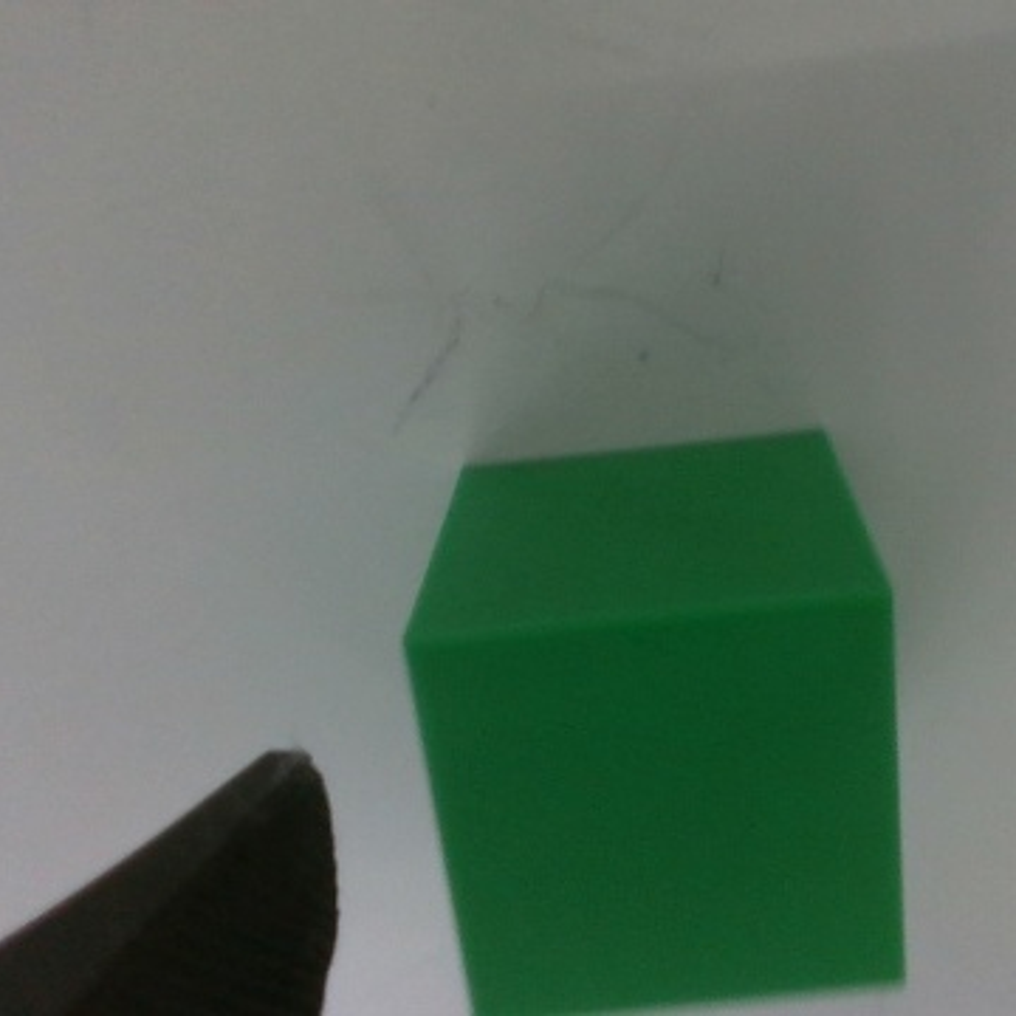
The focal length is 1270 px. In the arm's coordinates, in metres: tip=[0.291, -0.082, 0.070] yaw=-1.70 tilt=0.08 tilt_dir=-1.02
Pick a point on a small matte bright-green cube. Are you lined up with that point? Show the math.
Small matte bright-green cube: pixel (656, 718)
Going straight down, the gripper lands at: (704, 802)
Gap right in the image ≈ -0.004 m
Gap up in the image ≈ 0.011 m
Image right, in the arm's axes = (cos(yaw), sin(yaw)) = (cos(-1.70), sin(-1.70)) = (-0.129, -0.992)
Image up, in the arm's axes = (-sin(yaw), cos(yaw)) = (0.992, -0.129)
Move = gap right * image right + gap up * image up = -0.004 * (-0.129, -0.992) + 0.011 * (0.992, -0.129) = (0.011, 0.003) m
Target = tip + move = (0.291, -0.082) + (0.011, 0.003) = (0.302, -0.079) m
Length of the move = sqrt(0.011^2 + 0.003^2) = 0.011 m
Lined up (within 0.02 m)? 0.011 < 0.02, so yes
